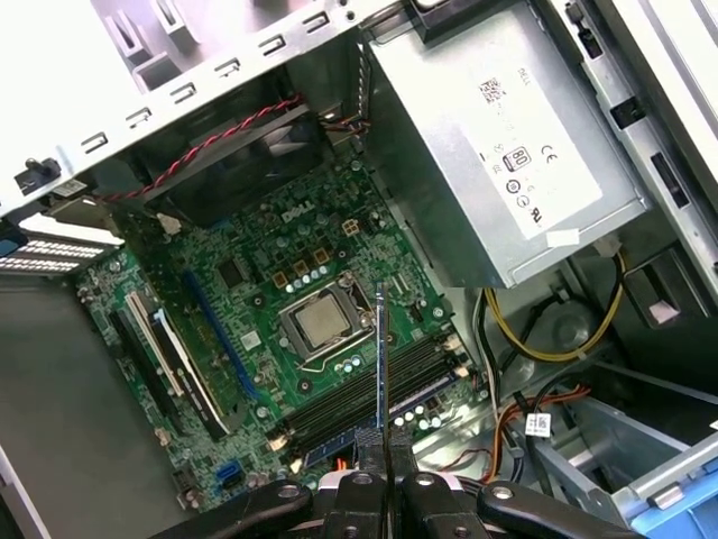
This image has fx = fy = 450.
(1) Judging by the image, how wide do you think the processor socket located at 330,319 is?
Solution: 6.6 cm
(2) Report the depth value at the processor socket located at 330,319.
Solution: 34.2 cm
